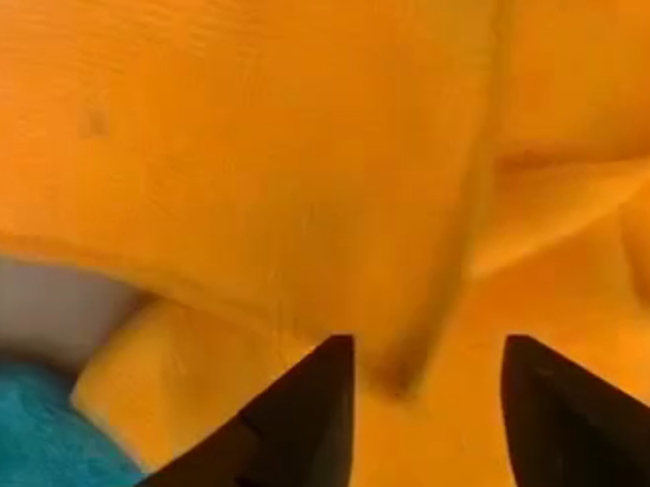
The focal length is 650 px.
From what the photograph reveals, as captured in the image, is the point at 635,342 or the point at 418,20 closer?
the point at 418,20

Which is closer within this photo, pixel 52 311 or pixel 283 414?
pixel 283 414

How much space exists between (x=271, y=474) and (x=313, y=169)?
101mm

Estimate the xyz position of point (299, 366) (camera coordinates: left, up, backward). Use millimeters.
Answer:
(3, -17, -88)

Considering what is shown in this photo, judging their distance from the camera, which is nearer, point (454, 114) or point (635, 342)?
point (454, 114)

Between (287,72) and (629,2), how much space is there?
0.09m

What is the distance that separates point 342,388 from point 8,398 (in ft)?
0.41

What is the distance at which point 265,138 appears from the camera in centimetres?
15.0

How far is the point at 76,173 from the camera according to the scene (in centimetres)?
15.0

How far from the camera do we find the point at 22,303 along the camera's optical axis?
0.586 feet

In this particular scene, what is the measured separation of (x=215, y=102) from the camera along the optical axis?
0.15m

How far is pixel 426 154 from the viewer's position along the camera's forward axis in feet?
0.51

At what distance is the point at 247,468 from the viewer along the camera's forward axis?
0.06 metres

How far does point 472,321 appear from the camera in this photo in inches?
6.63

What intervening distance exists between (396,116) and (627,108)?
6.4cm

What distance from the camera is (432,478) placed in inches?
7.12

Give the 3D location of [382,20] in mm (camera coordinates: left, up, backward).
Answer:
(-13, 49, -143)

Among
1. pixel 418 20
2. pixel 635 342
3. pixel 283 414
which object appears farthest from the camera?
pixel 635 342

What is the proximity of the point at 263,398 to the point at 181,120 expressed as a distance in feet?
0.29

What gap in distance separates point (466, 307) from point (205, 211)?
2.77 inches

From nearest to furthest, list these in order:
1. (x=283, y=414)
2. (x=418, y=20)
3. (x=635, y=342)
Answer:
1. (x=283, y=414)
2. (x=418, y=20)
3. (x=635, y=342)

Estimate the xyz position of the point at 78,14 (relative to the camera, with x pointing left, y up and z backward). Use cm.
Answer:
(5.1, 4.8, -13.8)

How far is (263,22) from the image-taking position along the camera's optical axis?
5.48 inches
